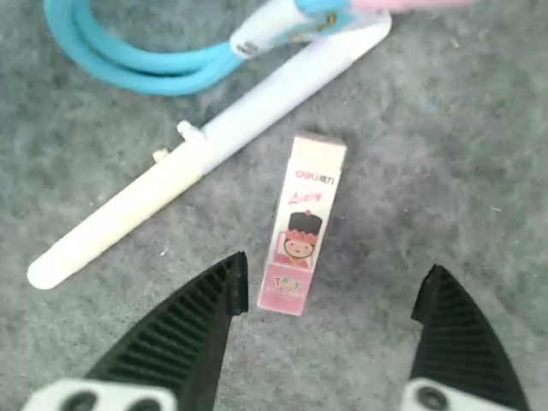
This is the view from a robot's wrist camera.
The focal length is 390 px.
need distance the surface at x=465, y=273 to the surface at x=485, y=326
Tell me briefly.

approx 4.6 cm

What's the straight distance from the surface at x=51, y=175 over to the surface at x=251, y=38? Tell me briefly.

8.4 cm or so.

Estimate how far from the lens the surface at x=251, y=38 is. Tell me briefly.

It's about 9.1 cm away.

Could you check if the surface at x=485, y=326 is closer to the camera than 20 cm?

Yes

Of the two, the surface at x=465, y=273 and the surface at x=176, y=86, which one is farther back? Tell me briefly.

That's the surface at x=465, y=273.

Pick the nearer of the surface at x=229, y=15 and the surface at x=253, y=229. Tell me briefly.

Looks like the surface at x=229, y=15.

